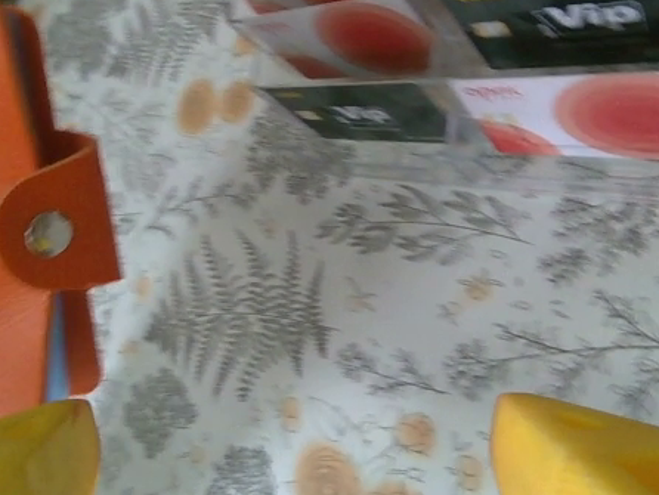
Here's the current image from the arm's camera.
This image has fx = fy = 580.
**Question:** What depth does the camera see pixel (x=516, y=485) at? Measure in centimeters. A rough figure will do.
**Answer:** Around 9 centimeters.

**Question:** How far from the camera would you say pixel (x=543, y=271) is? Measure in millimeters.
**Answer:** Around 238 millimeters.

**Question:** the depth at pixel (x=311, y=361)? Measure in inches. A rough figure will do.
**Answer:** Around 12 inches.

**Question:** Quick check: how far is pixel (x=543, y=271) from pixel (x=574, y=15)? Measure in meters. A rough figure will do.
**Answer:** Around 0.10 meters.

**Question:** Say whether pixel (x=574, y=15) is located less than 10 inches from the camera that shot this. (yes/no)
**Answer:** Yes.

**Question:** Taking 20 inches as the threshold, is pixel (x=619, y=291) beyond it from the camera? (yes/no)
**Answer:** No.

